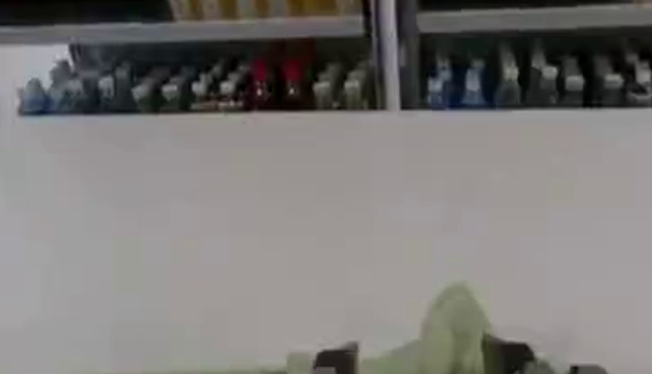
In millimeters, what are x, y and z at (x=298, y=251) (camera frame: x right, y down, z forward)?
(-17, 44, 415)

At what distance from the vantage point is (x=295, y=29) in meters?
1.306

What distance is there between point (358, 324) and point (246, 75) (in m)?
1.226

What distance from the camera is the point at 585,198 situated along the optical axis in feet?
1.408

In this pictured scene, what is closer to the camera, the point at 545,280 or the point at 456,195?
the point at 545,280

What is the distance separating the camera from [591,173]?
0.461m

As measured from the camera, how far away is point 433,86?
52.00 inches

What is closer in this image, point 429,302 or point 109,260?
point 429,302

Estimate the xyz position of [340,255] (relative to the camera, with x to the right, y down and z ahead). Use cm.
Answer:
(1.1, 4.6, 40.4)

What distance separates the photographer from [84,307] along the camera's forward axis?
38.9 centimetres

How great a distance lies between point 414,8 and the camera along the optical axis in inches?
48.47

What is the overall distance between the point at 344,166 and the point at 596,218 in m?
0.214

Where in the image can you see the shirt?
[449, 333]

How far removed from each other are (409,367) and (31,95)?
1.501 m

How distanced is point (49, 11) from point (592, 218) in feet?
4.496

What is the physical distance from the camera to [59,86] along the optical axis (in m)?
1.540

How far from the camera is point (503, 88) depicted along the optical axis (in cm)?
126.2
